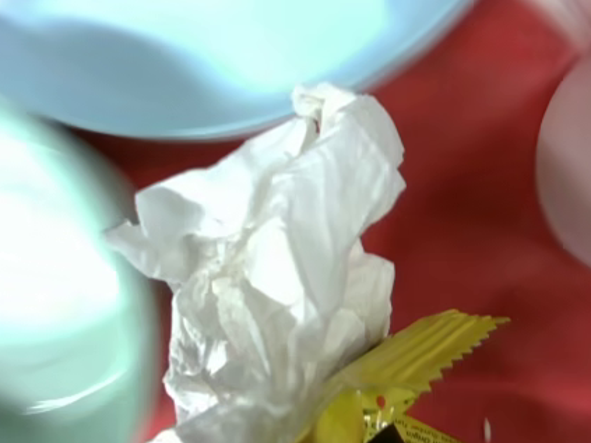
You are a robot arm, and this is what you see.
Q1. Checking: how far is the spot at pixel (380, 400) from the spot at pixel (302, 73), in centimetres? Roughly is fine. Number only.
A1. 8

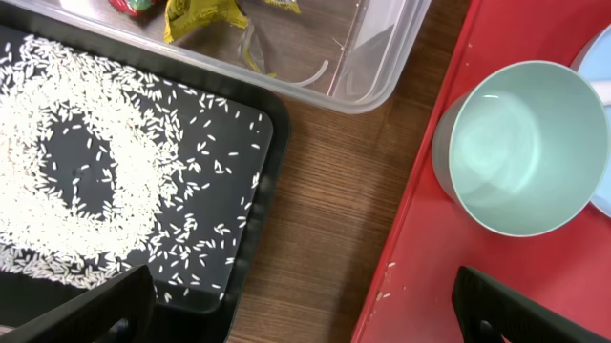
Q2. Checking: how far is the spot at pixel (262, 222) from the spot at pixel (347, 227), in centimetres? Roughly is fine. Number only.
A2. 7

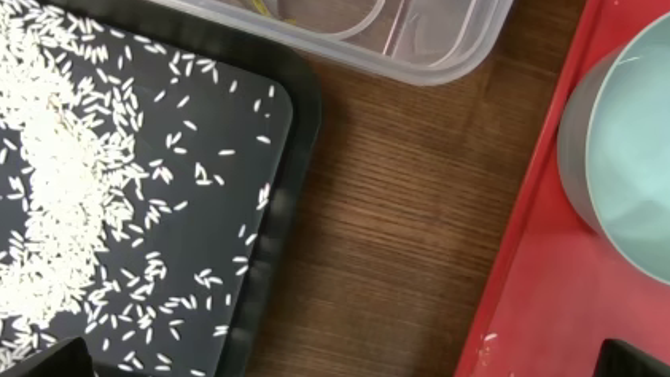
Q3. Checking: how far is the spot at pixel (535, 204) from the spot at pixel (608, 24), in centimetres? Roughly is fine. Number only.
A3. 9

